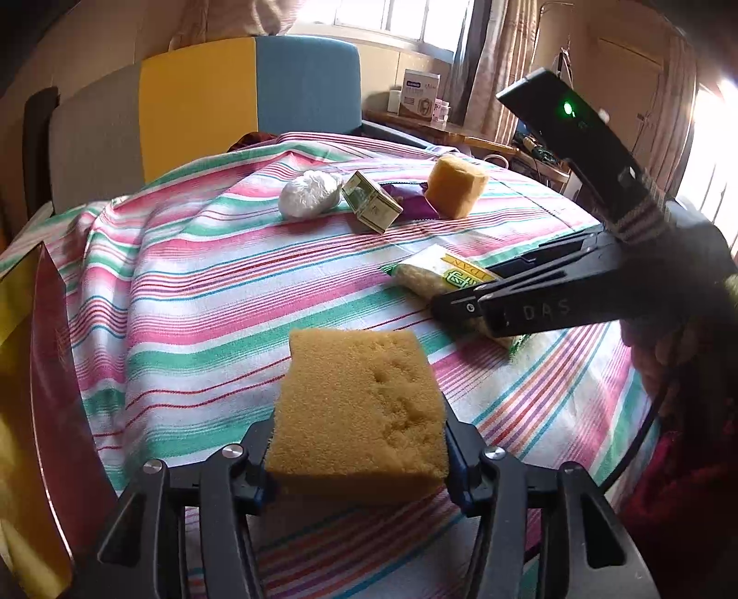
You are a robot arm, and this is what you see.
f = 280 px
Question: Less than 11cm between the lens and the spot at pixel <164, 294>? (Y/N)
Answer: N

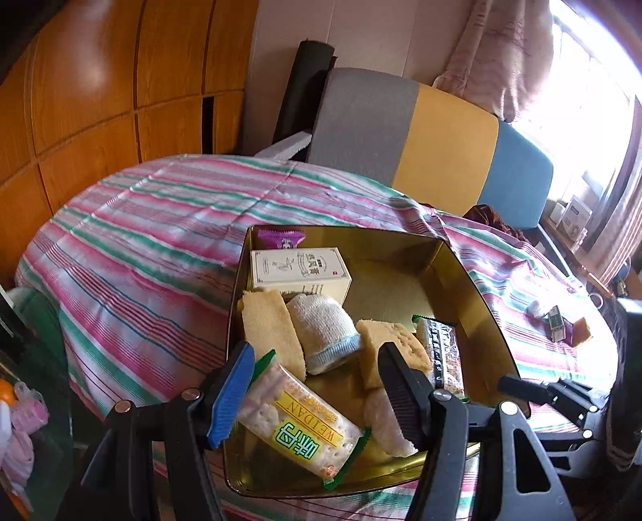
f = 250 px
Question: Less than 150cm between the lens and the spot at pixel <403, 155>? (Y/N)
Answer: Y

